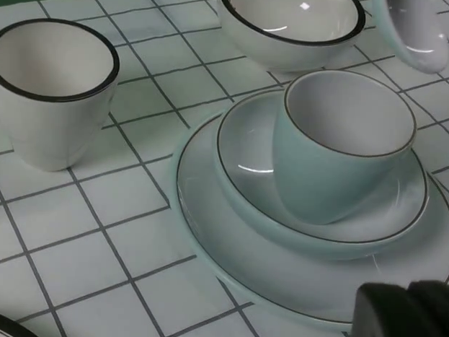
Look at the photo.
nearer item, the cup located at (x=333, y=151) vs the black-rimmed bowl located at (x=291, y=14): the cup
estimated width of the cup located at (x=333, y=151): 9 centimetres
